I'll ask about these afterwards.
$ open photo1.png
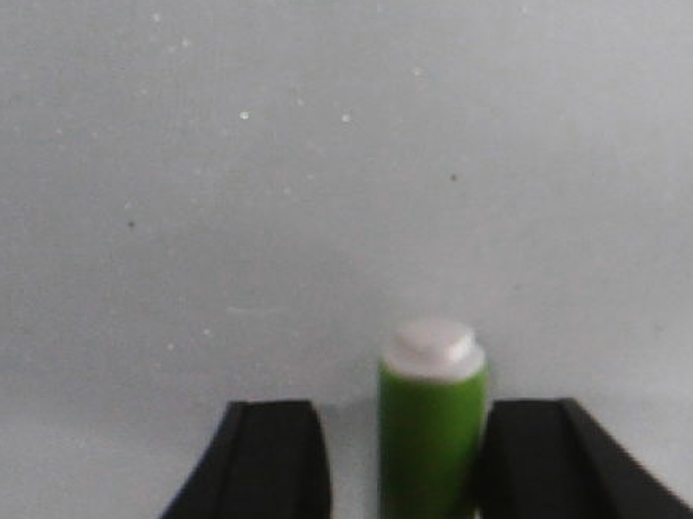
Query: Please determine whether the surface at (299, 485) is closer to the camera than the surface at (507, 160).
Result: yes
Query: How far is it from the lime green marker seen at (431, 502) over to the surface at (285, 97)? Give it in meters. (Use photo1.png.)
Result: 0.064 metres
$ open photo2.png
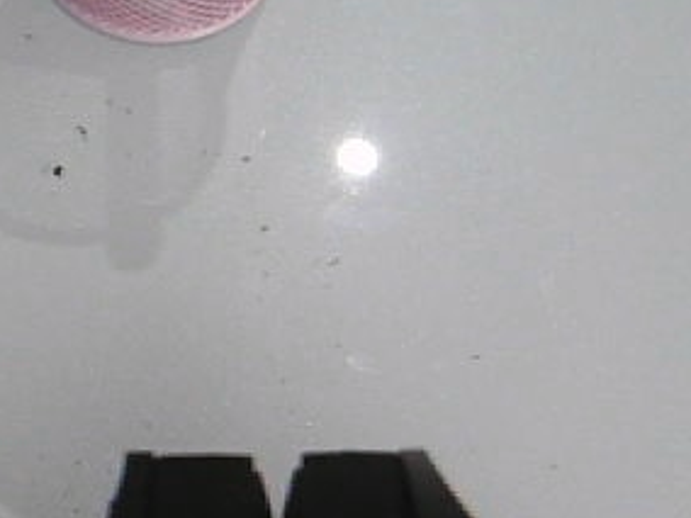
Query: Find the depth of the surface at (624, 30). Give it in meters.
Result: 0.420 metres
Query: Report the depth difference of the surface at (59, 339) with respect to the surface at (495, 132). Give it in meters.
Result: -0.054 metres
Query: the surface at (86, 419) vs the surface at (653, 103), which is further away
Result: the surface at (653, 103)
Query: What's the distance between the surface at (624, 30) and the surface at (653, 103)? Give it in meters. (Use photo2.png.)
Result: 0.030 metres
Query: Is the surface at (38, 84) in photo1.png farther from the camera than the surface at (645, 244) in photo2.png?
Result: no
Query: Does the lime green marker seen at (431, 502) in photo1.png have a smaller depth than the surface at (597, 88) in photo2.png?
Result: yes
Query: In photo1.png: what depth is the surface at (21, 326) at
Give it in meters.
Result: 0.125 metres
